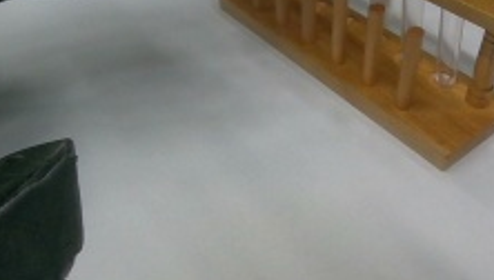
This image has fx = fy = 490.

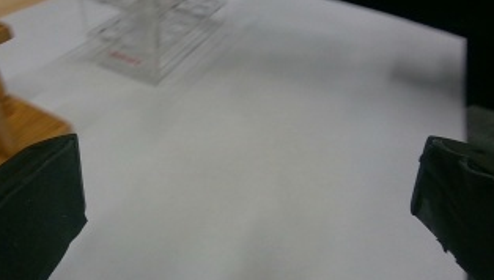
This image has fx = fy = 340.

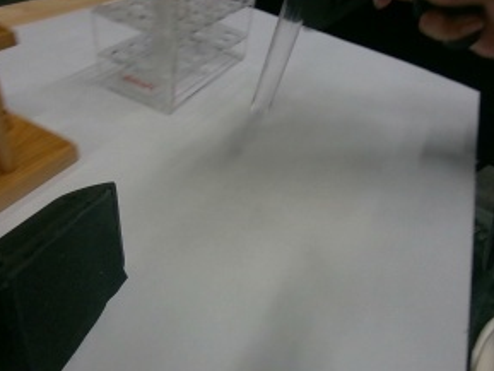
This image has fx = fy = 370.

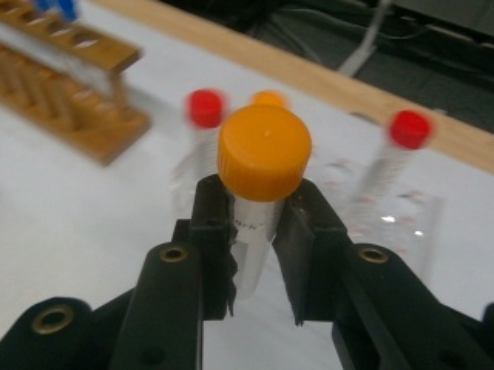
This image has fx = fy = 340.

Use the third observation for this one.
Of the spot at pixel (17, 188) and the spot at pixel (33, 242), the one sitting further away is the spot at pixel (17, 188).
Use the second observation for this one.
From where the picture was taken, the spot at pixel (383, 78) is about 38.7 centimetres away.
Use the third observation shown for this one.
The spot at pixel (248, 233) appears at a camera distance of 25.3 centimetres.
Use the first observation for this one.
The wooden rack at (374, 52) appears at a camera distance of 29.6 centimetres.
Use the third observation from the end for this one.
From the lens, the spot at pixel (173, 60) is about 34.2 centimetres away.
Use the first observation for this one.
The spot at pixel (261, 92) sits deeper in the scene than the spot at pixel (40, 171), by 26.8 centimetres.
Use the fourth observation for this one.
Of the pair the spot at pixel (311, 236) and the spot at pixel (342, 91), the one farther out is the spot at pixel (342, 91).
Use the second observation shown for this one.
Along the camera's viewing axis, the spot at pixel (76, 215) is 8.1 centimetres out.
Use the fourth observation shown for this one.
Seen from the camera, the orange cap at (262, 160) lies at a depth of 6.2 centimetres.
